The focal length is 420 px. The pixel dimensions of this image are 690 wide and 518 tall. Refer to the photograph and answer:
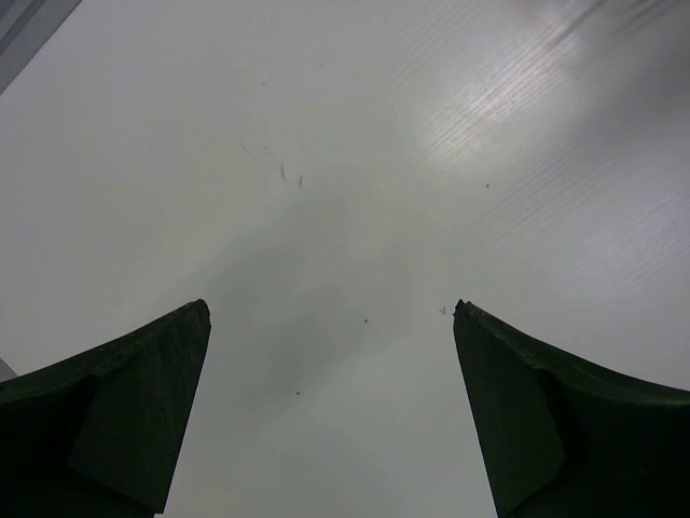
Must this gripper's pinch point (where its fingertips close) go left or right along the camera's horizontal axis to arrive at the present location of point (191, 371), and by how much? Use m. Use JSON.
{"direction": "left", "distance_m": 0.043}

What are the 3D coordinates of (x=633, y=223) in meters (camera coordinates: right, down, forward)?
(0.230, -0.029, 0.338)

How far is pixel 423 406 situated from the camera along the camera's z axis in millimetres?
388

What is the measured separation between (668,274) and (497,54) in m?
0.226

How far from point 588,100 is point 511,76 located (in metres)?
0.062

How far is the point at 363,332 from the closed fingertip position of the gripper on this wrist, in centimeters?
23.7

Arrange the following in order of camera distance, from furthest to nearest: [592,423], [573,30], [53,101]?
[53,101] → [573,30] → [592,423]

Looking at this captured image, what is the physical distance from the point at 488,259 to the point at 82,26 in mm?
394

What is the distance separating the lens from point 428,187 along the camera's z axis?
34.9cm

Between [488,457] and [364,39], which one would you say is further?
[364,39]

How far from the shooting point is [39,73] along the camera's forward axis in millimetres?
363

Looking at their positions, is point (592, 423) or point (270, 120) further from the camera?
point (270, 120)

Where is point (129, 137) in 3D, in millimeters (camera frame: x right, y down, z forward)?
(-191, -106, 366)

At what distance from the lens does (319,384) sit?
39.4cm

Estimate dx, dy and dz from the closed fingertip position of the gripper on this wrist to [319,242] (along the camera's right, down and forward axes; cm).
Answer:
(-1.9, -3.3, 21.8)

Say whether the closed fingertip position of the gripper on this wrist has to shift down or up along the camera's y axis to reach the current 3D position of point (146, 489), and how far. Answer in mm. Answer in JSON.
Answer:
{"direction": "down", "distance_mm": 38}

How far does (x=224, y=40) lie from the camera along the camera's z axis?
1.122ft

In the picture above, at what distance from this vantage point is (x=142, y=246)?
1.260 ft

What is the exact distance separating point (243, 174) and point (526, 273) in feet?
0.837

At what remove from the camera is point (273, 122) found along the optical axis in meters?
0.351

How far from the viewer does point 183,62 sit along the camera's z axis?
1.144 ft

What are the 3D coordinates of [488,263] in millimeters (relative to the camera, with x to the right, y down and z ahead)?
(118, 4, 356)

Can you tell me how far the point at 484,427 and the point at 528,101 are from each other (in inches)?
11.39

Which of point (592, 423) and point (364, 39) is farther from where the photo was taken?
point (364, 39)

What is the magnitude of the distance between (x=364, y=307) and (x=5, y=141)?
35.6 cm

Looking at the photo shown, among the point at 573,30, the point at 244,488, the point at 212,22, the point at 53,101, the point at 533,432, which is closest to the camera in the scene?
the point at 533,432

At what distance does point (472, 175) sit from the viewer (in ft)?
1.127
